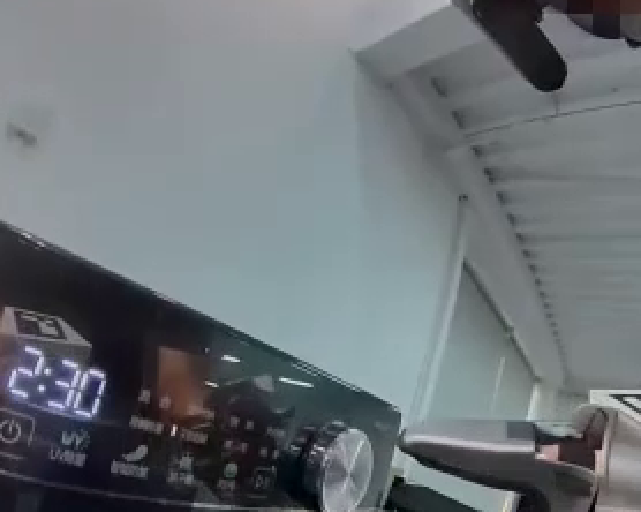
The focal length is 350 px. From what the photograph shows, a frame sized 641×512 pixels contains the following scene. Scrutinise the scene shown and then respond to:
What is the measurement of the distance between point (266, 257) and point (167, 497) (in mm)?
1038

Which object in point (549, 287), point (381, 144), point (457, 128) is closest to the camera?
point (381, 144)

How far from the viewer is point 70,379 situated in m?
0.118

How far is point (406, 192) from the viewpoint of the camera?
1.831 meters

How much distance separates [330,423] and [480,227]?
2550 millimetres

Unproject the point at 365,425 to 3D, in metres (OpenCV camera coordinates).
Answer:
(0.039, 0.134, 0.257)

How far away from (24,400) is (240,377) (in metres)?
0.110

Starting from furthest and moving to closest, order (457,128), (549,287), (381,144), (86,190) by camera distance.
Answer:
(549,287)
(457,128)
(381,144)
(86,190)

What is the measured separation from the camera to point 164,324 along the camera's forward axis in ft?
0.510

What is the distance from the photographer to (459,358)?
2.541 metres

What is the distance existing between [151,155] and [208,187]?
0.195 m

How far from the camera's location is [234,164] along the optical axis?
1115mm

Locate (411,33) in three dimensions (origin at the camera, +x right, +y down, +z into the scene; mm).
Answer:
(410, -990, 1487)

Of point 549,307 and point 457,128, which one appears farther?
point 549,307

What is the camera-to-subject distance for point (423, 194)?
195.5 cm

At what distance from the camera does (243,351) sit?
18.5 centimetres

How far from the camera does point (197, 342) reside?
0.166 metres

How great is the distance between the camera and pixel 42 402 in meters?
0.108

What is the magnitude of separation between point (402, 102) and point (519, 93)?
25.19 inches

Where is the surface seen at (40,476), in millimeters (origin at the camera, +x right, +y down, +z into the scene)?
(-118, 88, 98)

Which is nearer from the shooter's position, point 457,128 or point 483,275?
point 457,128

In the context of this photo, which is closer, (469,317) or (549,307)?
(469,317)

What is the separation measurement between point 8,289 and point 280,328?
108.7cm
